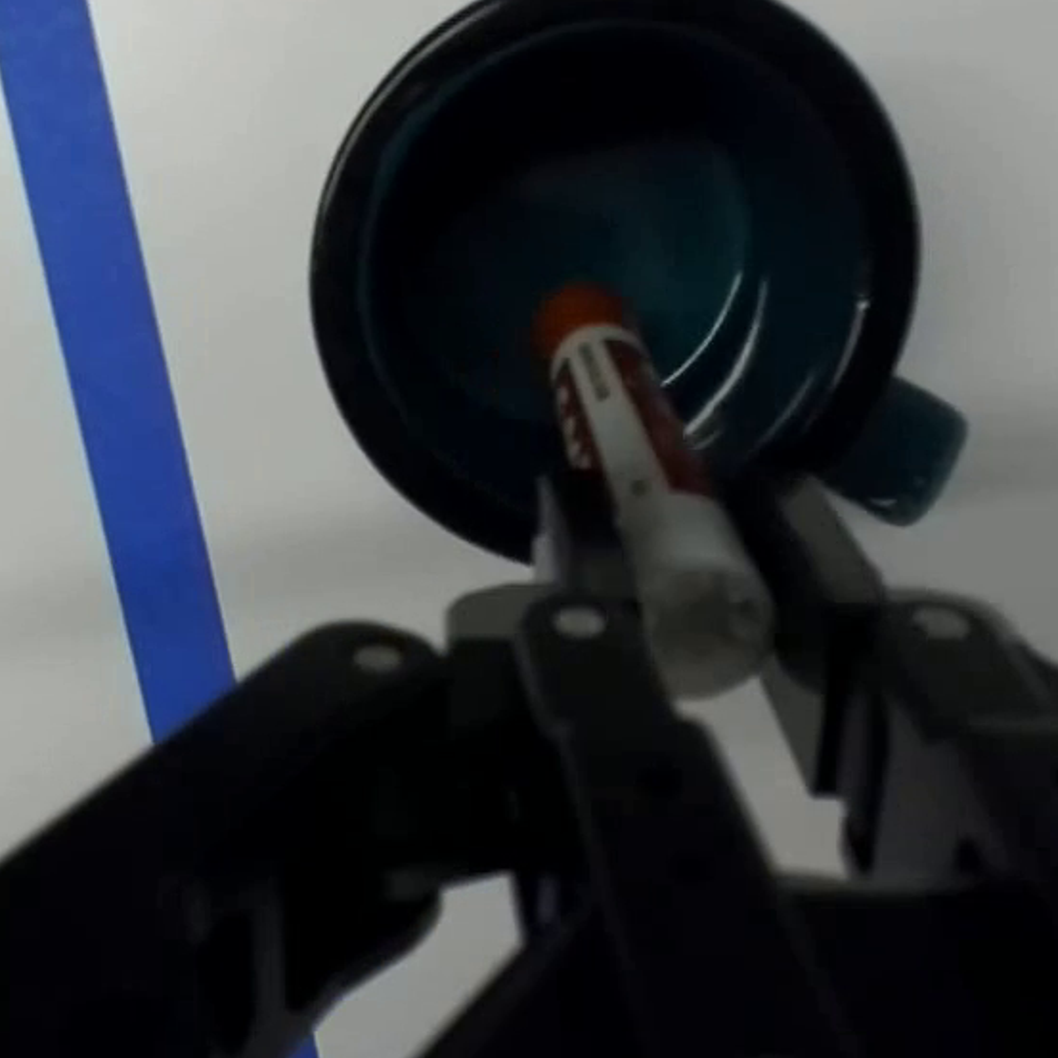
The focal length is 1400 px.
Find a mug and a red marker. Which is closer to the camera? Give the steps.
Mug: at (624, 132), depth ≈ 30.5 cm
Red marker: at (701, 588), depth ≈ 15.5 cm
Comparison: 15.5 < 30.5
Closer: red marker
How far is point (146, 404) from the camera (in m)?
0.337
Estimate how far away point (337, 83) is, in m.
0.322
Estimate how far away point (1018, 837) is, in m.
0.092
